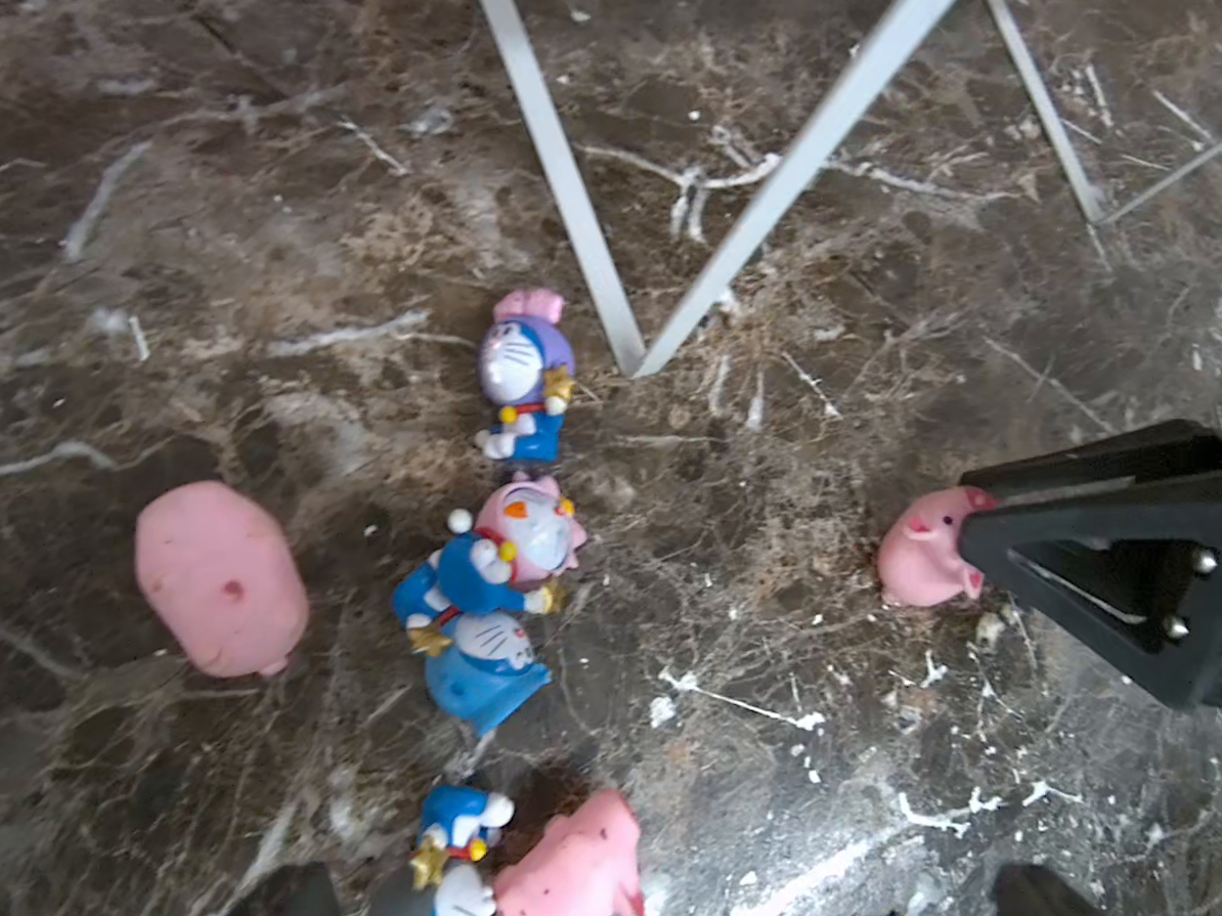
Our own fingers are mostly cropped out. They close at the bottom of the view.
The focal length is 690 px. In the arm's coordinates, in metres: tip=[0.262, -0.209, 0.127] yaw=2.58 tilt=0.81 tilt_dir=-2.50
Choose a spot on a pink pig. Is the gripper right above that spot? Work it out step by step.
Pink pig: pixel (576, 881)
Where the gripper would land: (518, 800)
Error right in the picture ≈ 0.010 m
Error up in the picture ≈ -0.016 m
Picture right, in the arm's axes = (cos(yaw), sin(yaw)) = (cos(2.58), sin(2.58)) = (-0.846, 0.533)
Picture up, in the arm's axes = (-sin(yaw), cos(yaw)) = (-0.533, -0.846)
Move = error right × picture right + error up × picture up = 0.010 × (-0.846, 0.533) + (-0.016) × (-0.533, -0.846) = (0.000, 0.019) m
Target = tip + move = (0.262, -0.209) + (0.000, 0.019) = (0.262, -0.190) m
Distance to move = √(0.000² + 0.019²) = 0.019 m
Lined up (within 0.02 m)? 0.019 < 0.02, so yes
